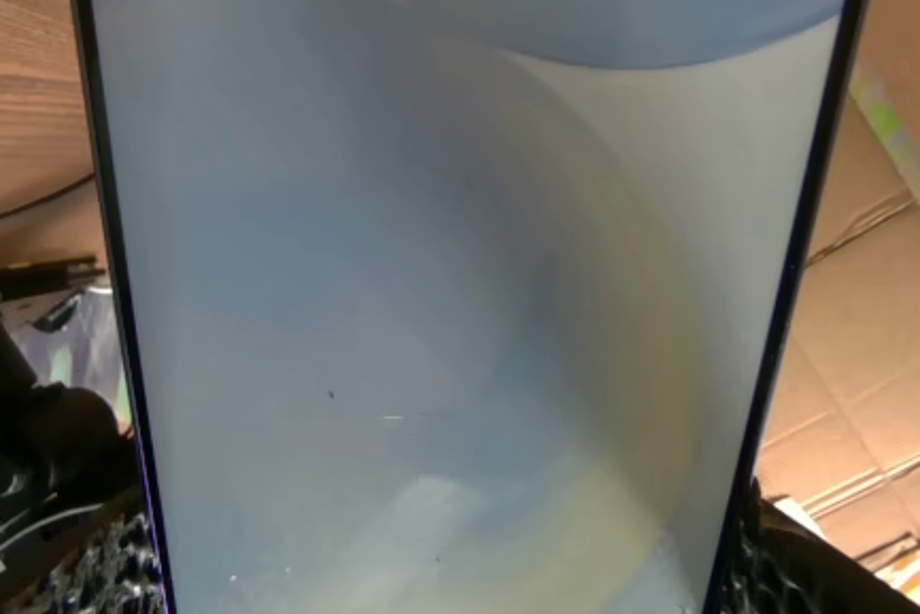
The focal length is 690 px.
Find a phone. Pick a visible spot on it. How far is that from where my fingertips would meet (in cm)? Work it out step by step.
Where the fingertips would meet: at (447, 524), depth ≈ 9.5 cm
Phone: at (464, 107), depth ≈ 7.1 cm
Forward = object depth − fingertip depth = 7.1 − 9.5 = -2.4 cm
Right of the fingertips ≈ 0.2 cm
Down from the fingertips ≈ -5.2 cm
Straight-line distance = √(forward² + right² + down²) = √((-2.4)² + 0.2² + (-5.2)²) = 5.7 cm
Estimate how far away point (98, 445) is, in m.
0.457
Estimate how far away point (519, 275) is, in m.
0.077
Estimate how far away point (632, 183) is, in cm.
7.4
